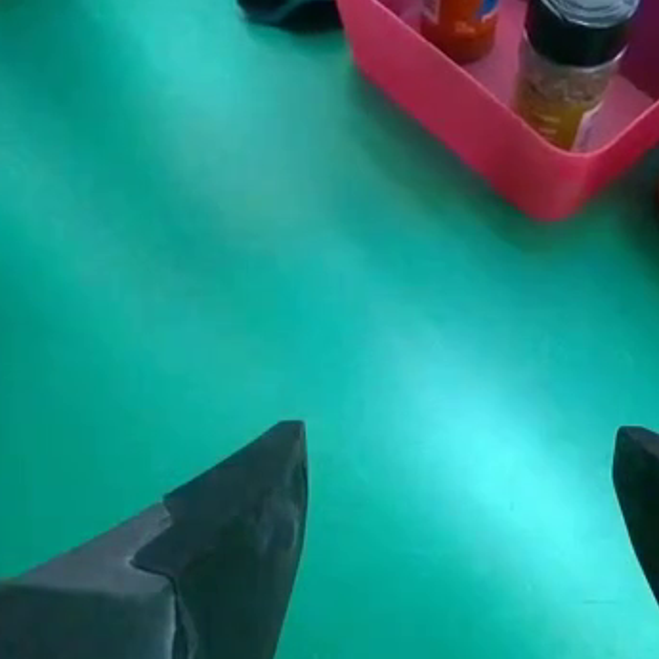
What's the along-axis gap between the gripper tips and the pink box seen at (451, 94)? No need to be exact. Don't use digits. twenty-three centimetres
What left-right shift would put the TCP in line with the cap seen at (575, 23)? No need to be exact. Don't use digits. right by five centimetres
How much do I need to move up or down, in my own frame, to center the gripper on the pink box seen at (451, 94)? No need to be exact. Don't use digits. up by six centimetres
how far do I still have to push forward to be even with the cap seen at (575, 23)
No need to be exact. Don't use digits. seventeen centimetres
